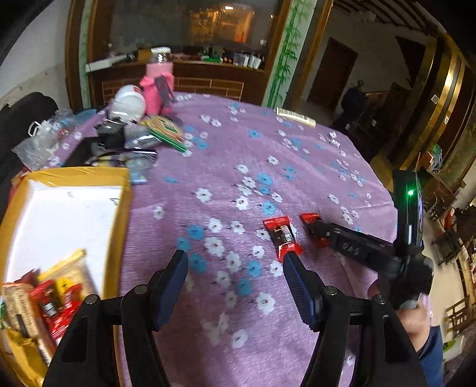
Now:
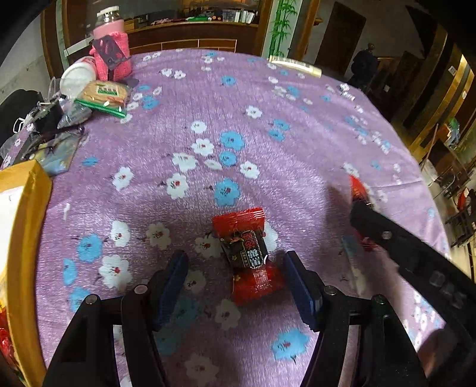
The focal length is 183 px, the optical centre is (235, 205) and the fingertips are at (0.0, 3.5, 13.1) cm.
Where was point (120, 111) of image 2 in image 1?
[182, 147]
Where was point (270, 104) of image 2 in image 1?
[282, 154]
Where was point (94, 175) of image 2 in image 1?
[179, 190]
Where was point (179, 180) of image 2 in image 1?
[244, 200]
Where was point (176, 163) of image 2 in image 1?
[241, 190]
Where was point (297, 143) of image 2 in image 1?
[301, 182]
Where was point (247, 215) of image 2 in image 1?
[282, 219]
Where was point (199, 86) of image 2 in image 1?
[234, 136]
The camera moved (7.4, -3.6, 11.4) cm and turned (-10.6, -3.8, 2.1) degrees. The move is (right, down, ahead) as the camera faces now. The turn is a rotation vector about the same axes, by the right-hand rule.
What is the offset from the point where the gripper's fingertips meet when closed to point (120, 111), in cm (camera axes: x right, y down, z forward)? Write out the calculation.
In image 1: (182, 147)
Lens distortion: too large to triangulate
Depth: about 18.9 cm
Right of the camera: about -15.6 cm
Down from the camera: about -12.8 cm
Offset = (right, down, depth) - fingertips = (-15.6, -12.8, 18.9) - (0.0, 3.5, 13.1) = (-15.6, -16.3, 5.8) cm
Between the fingers? no
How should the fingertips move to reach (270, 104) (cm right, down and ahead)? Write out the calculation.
In image 1: (282, 154)
Lens distortion: large, but it mostly cancels out here
Corrected for the turn = (282, 154) rotated by (10.6, 3.8, -2.1) degrees = (297, 111)
Parallax in x = 297 - 270 = 27 px
Pixels from centre = 297 - 235 = 62 px
Depth = (focal length * move right - pixels from centre * move ahead) / parallax = (183 * 7.4 - 62 * 11.4) / 27 = (1354.2 - 706.8) / 27 = 647.4 / 27 = 24.0 cm
Right of the camera: about 5.2 cm
Down from the camera: about -15.1 cm
Offset = (right, down, depth) - fingertips = (5.2, -15.1, 24.0) - (0.0, 3.5, 13.1) = (5.2, -18.6, 10.9) cm
Between the fingers? no
